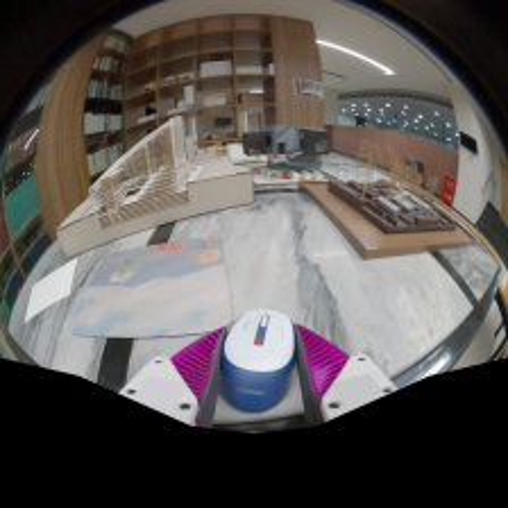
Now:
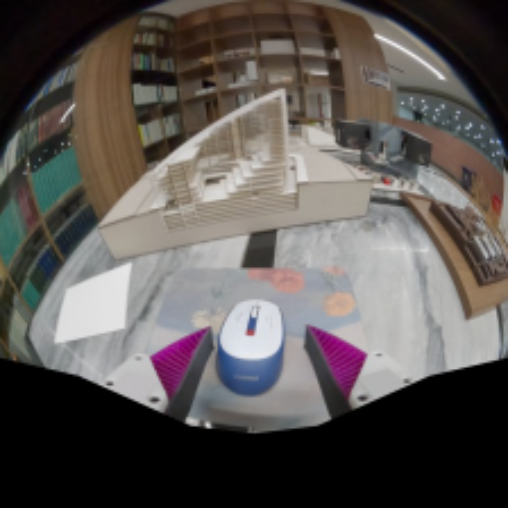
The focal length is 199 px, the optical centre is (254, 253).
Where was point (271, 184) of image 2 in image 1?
[167, 186]
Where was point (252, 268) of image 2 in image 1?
[153, 245]
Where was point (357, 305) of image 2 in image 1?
[223, 255]
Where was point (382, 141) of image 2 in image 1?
[280, 142]
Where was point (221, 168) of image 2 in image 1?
[138, 183]
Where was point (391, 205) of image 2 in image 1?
[286, 193]
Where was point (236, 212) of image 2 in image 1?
[145, 209]
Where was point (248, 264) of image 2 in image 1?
[151, 243]
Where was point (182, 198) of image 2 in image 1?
[109, 203]
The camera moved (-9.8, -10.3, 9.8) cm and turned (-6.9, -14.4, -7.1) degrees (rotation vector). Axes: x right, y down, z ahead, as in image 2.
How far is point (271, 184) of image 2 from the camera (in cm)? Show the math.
Match in image 1: (167, 186)
Lens distortion: too large to triangulate
Depth by eye ≈ 31.1 cm
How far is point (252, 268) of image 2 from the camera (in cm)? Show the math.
Match in image 1: (153, 245)
Lens distortion: too large to triangulate
Depth by eye ≈ 29.4 cm
